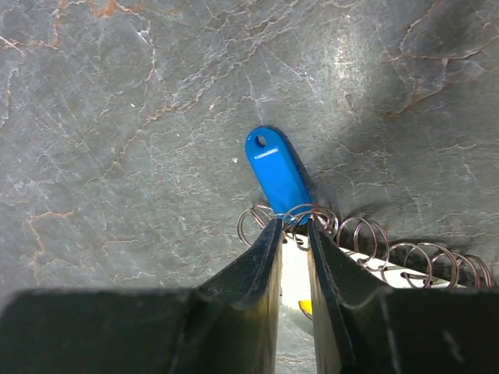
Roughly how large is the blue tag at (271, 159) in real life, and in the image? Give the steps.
True span ≈ 3.9 cm
Opposite edges: (257, 128), (293, 207)
Apparent span = √((293 - 257)² + (207 - 128)²) = 87 px
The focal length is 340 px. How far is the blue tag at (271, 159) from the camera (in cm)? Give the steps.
Distance from the camera = focal length · true span / apparent span = 340 · 3.9 / 87 = 15.2 cm
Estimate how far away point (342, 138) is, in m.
0.137
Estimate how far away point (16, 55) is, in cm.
18.9
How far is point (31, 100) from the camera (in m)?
0.205
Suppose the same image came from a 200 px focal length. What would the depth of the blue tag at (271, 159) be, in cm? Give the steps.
Distance from the camera = focal length · true span / apparent span = 200 · 3.9 / 87 = 9.0 cm
